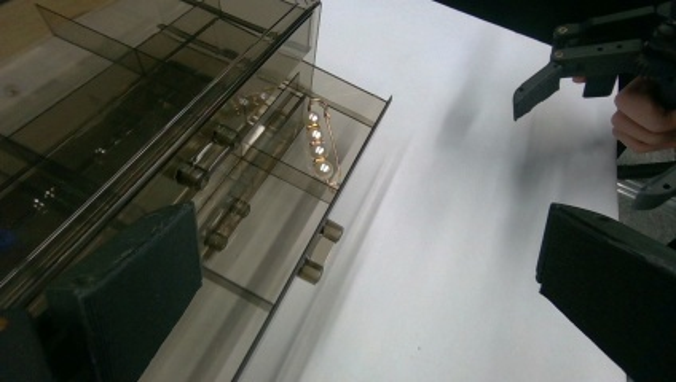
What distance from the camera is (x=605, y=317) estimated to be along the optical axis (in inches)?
2.82

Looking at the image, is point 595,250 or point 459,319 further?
point 459,319

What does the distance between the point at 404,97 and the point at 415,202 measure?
0.113 m

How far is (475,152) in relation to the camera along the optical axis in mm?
305

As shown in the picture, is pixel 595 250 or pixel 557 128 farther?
pixel 557 128

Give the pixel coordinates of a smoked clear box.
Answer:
(120,104)

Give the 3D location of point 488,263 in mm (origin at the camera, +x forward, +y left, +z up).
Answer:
(251, -109, -52)

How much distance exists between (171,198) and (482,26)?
1.336 ft

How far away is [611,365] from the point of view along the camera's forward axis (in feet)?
0.738

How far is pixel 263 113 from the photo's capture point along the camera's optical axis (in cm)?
20.7

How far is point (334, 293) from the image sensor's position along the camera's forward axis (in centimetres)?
22.3

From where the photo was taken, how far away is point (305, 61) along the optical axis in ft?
0.746

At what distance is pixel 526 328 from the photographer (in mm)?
229

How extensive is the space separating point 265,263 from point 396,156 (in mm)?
138

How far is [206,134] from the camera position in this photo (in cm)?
15.3

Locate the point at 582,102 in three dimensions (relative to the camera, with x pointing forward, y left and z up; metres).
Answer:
(0.363, -0.259, 0.094)

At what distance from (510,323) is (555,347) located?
0.031 meters
